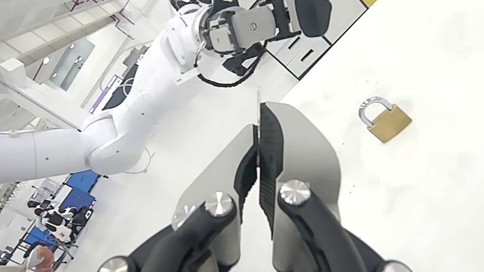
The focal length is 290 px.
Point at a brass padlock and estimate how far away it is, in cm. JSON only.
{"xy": [391, 121], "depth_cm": 36.0}
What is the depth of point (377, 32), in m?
0.542
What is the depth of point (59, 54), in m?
5.555
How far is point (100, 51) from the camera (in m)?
5.742
